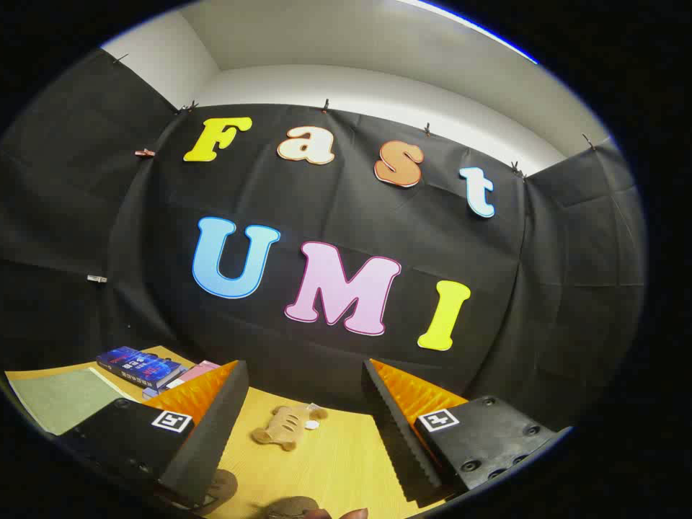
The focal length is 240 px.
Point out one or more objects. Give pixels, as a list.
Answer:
- person [355, 513]
- black cloth wall [563, 288]
- pale green flat mat [58, 400]
- white wall [347, 83]
- light wooden counter [339, 461]

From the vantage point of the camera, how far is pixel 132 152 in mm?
706

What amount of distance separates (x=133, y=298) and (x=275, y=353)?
29.60 inches

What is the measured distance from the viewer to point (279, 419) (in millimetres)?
459

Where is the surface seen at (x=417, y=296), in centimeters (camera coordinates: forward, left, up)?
(85.4, -27.3, -15.6)

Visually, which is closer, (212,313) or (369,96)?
(212,313)

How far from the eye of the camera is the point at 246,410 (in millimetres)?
523

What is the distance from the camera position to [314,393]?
0.77 meters

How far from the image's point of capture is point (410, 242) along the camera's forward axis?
874 millimetres

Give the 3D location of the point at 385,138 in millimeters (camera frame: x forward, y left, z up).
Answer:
(928, -196, 619)

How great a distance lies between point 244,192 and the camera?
857 millimetres

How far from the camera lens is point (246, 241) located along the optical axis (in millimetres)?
833

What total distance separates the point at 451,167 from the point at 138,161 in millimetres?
1566

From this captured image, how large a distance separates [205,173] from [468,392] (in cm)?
168.9

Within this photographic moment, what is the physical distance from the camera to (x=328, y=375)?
0.78 metres

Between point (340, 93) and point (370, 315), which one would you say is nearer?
point (370, 315)

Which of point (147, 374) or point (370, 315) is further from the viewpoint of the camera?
point (370, 315)

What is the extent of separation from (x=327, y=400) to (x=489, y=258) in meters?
0.94
